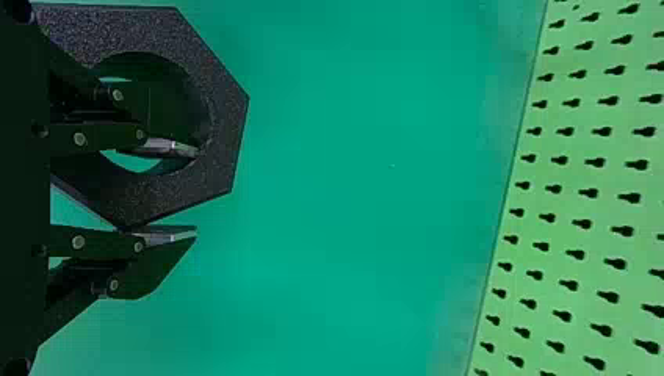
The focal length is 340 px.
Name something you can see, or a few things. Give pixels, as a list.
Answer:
- black hexagonal nut (226, 118)

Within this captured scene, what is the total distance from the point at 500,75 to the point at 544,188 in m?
0.209

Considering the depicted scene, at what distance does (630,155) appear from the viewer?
50.3 cm

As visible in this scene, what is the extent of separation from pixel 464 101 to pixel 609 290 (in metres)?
0.355

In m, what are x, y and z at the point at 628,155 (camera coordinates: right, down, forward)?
(0.445, -0.053, 0.504)

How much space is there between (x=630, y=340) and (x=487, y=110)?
0.389 meters

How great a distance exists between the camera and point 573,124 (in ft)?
1.854

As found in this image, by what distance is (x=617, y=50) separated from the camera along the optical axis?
1.757 feet

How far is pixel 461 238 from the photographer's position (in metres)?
0.565

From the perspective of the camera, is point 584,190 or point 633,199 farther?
point 584,190

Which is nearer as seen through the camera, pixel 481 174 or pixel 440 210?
pixel 440 210

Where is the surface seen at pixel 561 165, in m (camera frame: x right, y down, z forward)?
(0.386, -0.044, 0.569)

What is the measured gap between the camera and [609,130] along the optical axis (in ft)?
1.745

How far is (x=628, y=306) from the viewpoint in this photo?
0.477 metres

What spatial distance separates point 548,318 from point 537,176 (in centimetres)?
24.0

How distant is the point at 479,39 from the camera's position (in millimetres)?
519

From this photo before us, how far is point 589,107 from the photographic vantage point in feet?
1.809

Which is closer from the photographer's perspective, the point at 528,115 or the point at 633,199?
the point at 633,199
